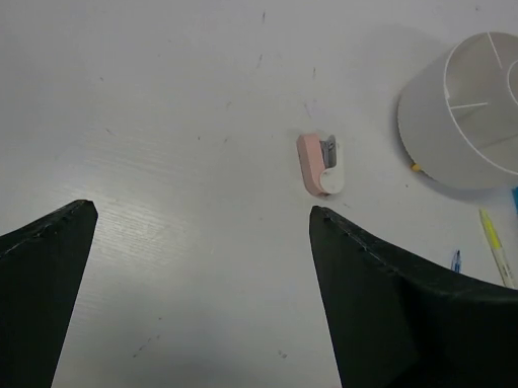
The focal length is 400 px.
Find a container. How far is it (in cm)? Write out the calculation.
Position in the image: (479, 114)
Endpoints: (468, 37), (468, 188)
Span in the image = 188 - 37 = 151 px
True span ≈ 14.9 cm
Depth = focal length * true span / span in the image = 400 * 14.9 / 151 = 39.5 cm
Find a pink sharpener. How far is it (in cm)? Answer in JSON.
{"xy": [319, 165], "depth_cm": 39.4}
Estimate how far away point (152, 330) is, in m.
0.352
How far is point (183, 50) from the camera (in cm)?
42.6
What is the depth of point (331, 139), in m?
0.411
